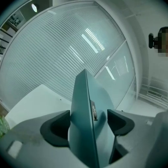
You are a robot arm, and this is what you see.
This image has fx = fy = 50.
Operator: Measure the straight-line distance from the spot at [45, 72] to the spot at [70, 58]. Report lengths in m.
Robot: 0.279 m
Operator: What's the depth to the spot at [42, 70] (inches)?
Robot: 15.4 in
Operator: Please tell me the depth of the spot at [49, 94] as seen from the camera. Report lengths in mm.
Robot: 357 mm
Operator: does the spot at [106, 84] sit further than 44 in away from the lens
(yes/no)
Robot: no
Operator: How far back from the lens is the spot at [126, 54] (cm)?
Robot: 74.3 cm
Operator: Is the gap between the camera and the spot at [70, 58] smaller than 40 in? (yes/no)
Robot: yes
